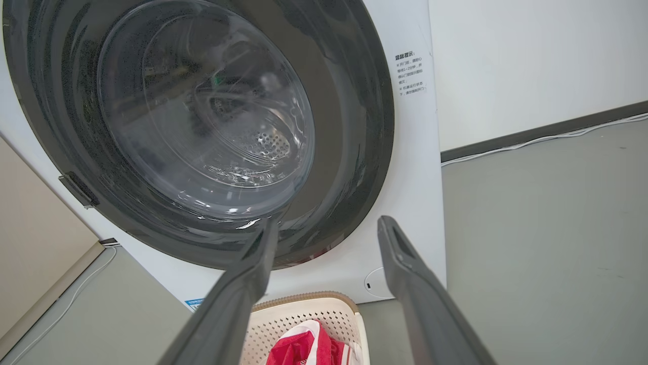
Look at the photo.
What's the range from the camera to the surface at x=129, y=148, in cm? Digits only.
38.0
How far away does the surface at x=352, y=42 sit from the point where this was shot, in cm? Digits only.
25.6
Kindly provide the distance between the surface at x=352, y=42 and the surface at x=129, y=148. (Unit: cm) Digits only.
36.6
Give me the depth of the surface at x=196, y=117. (Unit: cm) Digits only.
37.9
Estimate the distance that separates the surface at x=577, y=28 and the surface at x=580, y=133. (Unit: cm) Digits only.
35.9
Kindly provide the distance between the surface at x=50, y=268 and the surface at x=196, y=117. (Unit: cm) Digits only.
136.4
The surface at x=50, y=268 vs the surface at x=569, y=318, which is nearer the lens?
surface at x=569, y=318
I need to know if the surface at x=580, y=133 is closer than 200 centimeters to the camera.
yep
